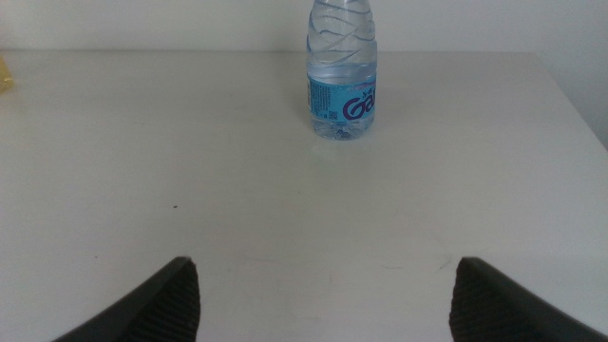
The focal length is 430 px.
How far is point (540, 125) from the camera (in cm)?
43.1
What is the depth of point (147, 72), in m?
0.58
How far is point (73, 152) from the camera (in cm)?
43.0
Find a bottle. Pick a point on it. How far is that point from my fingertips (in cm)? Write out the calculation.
Where the fingertips would meet: at (327, 284), depth ≈ 11.9 cm
Bottle: at (340, 42), depth ≈ 37.8 cm
Ahead = object depth - fingertip depth = 37.8 - 11.9 = 25.9 cm
Right of the fingertips ≈ 2.5 cm
Down from the fingertips ≈ -14.4 cm
Straight-line distance = sqrt(ahead^2 + right^2 + down^2) = sqrt(25.9^2 + 2.5^2 + (-14.4)^2) = 29.7 cm
